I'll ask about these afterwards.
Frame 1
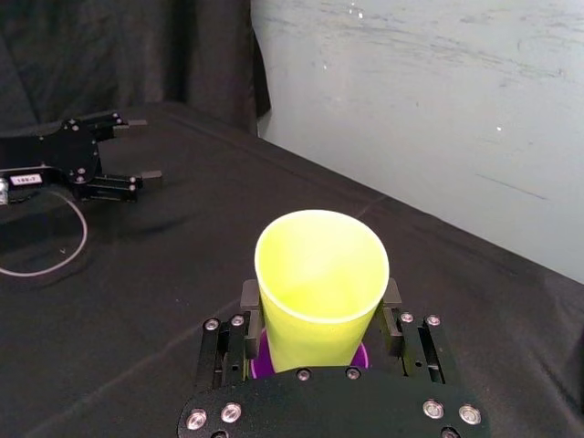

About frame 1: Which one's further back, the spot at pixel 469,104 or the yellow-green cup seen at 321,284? spot at pixel 469,104
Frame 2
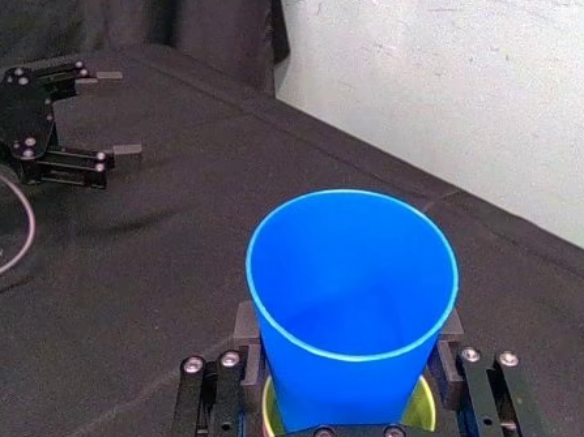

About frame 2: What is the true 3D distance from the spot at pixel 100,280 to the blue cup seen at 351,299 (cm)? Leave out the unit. 24.0
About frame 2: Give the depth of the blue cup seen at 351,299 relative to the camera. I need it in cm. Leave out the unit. 19.6
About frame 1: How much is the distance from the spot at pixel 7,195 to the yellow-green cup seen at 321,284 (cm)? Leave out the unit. 27.4
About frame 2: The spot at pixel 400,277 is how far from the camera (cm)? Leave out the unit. 18.0
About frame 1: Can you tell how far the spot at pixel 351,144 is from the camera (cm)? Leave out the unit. 85.6
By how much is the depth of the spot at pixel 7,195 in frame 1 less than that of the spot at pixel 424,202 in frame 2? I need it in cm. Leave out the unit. 17.0
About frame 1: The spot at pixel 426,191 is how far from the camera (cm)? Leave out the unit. 75.4
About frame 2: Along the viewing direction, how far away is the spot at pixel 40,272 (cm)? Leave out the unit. 38.1
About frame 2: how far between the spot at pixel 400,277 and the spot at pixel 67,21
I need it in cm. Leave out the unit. 74.0
